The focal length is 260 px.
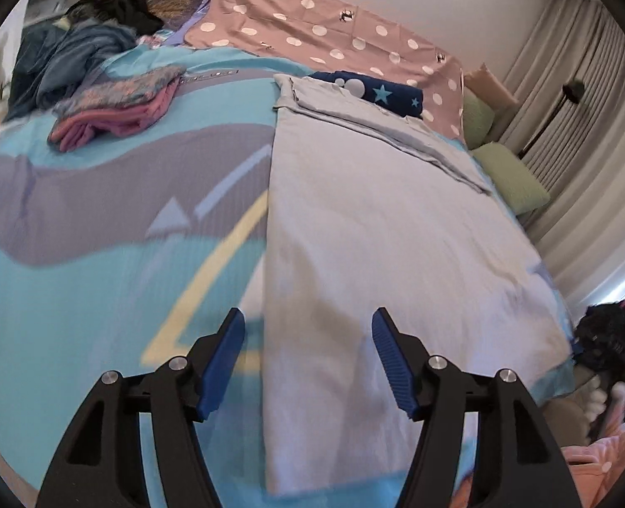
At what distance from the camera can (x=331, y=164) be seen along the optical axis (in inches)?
9.04

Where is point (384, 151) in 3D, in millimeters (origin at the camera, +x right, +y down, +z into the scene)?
(95, -135, 310)

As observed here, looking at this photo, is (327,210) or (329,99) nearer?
(327,210)

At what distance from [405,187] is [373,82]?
0.52 metres

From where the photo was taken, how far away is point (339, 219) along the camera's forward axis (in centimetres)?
18.1

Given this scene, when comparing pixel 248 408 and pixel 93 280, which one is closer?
pixel 248 408

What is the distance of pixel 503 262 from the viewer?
22.9 cm

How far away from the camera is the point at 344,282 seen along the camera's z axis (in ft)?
0.48

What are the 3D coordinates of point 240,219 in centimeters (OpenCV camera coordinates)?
(-4.6, -2.2, 15.7)

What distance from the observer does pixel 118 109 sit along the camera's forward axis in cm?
24.5

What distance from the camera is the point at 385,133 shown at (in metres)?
0.35

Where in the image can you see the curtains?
(583, 144)

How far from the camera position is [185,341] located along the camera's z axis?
10.4 centimetres

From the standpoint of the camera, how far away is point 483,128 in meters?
1.23

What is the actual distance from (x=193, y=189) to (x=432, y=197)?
0.25 metres

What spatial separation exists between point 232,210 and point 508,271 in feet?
0.90

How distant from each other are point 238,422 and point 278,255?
0.299 feet

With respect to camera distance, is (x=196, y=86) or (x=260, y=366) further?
(x=196, y=86)
